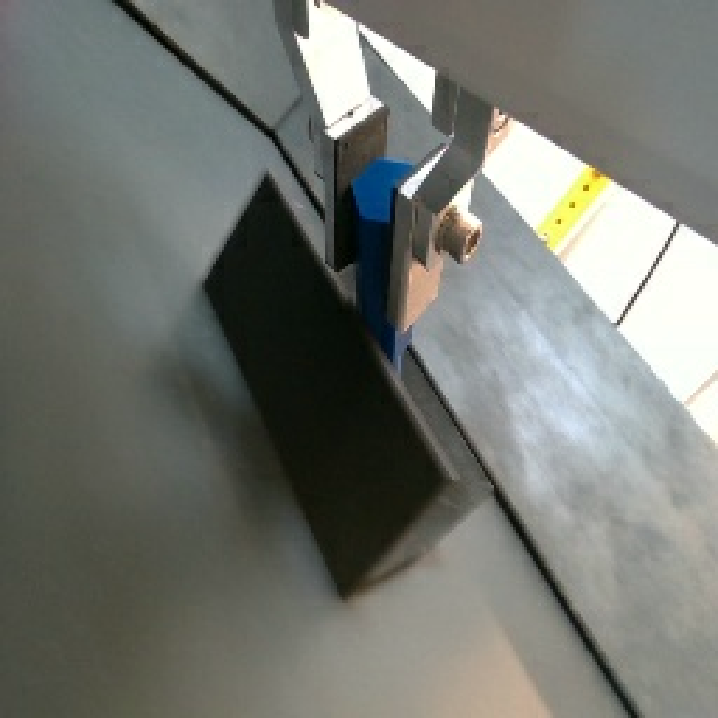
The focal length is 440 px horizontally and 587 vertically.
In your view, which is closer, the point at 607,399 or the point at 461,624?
the point at 461,624

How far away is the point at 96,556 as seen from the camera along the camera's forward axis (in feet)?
0.31

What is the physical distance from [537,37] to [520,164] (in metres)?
0.56

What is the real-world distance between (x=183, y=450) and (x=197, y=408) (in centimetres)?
1.8

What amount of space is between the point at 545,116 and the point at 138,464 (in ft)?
0.36

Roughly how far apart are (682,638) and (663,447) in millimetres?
118

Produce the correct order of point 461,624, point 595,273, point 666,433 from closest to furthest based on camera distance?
point 461,624, point 666,433, point 595,273

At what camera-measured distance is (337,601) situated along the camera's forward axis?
14.2cm

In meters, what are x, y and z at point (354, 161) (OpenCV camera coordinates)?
(0.001, -0.046, 0.135)

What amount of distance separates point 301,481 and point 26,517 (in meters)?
0.09

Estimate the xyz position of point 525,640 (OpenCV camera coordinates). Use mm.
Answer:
(94, 113, 234)

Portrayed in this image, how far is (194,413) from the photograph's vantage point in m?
0.14

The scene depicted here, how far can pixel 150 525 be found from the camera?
0.11 meters

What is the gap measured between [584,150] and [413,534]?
100 mm

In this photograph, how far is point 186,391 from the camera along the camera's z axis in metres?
0.15

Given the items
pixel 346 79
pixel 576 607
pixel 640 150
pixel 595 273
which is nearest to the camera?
pixel 640 150

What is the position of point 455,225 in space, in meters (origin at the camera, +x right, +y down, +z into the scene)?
(0.026, -0.026, 0.109)

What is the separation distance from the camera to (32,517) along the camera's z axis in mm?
88

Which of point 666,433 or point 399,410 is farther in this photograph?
point 666,433

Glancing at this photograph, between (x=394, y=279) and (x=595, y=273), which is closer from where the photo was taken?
(x=394, y=279)

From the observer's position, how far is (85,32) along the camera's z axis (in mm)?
267

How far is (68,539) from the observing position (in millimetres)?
91

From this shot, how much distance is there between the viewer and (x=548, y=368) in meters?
0.40
